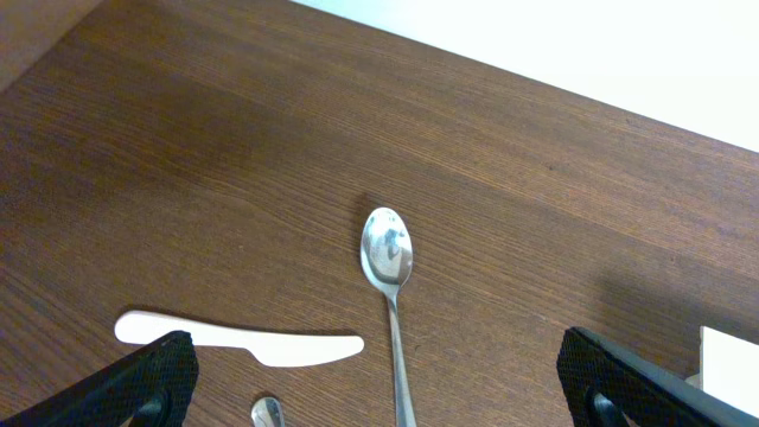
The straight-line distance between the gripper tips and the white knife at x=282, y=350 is 20 centimetres.
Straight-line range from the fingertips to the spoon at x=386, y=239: 20 centimetres.
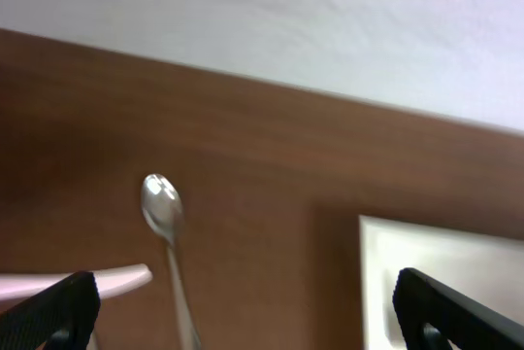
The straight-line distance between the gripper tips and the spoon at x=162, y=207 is 27 centimetres.
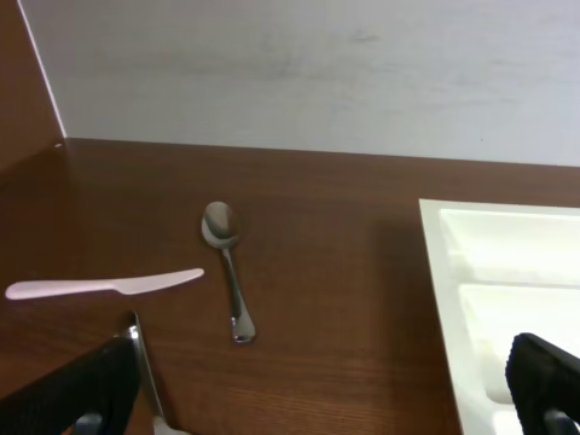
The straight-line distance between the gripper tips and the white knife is 33 centimetres.
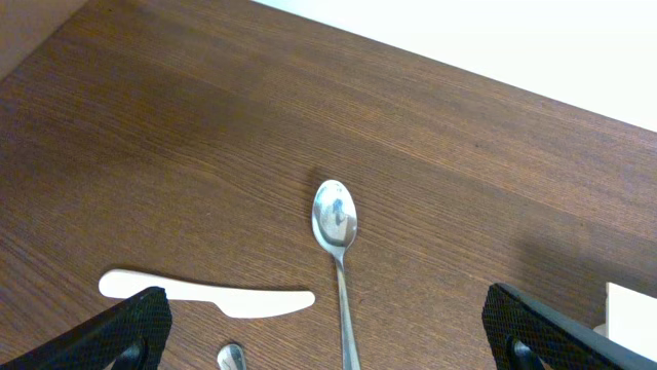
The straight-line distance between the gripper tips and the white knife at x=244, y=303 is 20 centimetres.
